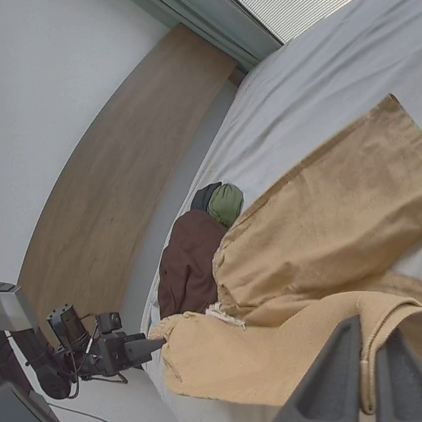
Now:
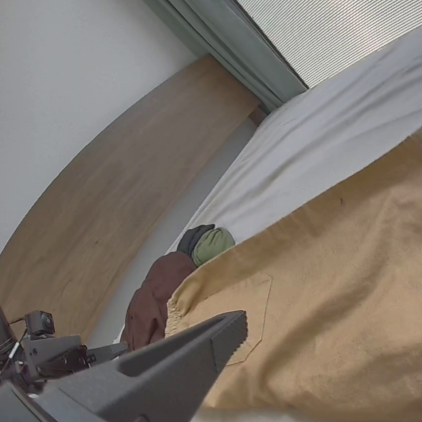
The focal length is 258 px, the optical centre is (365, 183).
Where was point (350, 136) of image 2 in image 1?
[326, 95]
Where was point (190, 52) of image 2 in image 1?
[162, 25]
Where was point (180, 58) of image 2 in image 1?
[154, 32]
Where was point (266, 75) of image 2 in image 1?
[240, 36]
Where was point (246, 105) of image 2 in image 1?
[224, 68]
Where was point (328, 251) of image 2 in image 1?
[319, 185]
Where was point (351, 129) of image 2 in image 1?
[326, 88]
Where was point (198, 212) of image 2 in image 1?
[200, 173]
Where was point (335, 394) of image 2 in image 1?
[332, 267]
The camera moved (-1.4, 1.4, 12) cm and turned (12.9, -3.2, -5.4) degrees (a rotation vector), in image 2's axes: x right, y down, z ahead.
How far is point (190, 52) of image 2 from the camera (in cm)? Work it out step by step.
Match in image 1: (162, 25)
Lens distortion: too large to triangulate
Estimated depth: about 111.3 cm
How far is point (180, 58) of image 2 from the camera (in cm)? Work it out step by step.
Match in image 1: (154, 32)
Lens distortion: too large to triangulate
Estimated depth: about 106.3 cm
